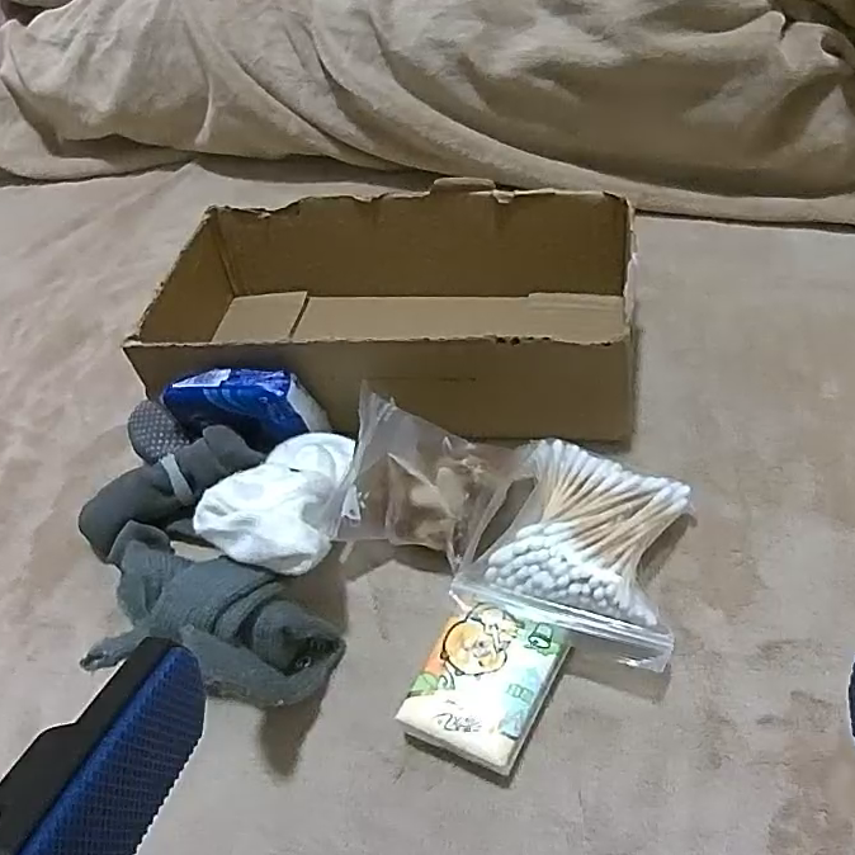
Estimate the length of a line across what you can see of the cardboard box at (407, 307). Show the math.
Actual size ≈ 26.7 cm
Opposite edges: (153, 298), (631, 315)
Apparent size = √((631 − 153)² + (315 − 298)²) = 478 px
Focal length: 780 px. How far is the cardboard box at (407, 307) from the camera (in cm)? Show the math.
Depth = focal length × actual size ÷ apparent size = 780 × 26.7 ÷ 478 = 43.6 cm
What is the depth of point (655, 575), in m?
0.328
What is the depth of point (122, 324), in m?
0.474
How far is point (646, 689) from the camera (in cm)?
29.5
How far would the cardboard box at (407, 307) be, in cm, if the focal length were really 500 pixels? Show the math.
Depth = focal length × actual size ÷ apparent size = 500 × 26.7 ÷ 478 = 27.9 cm
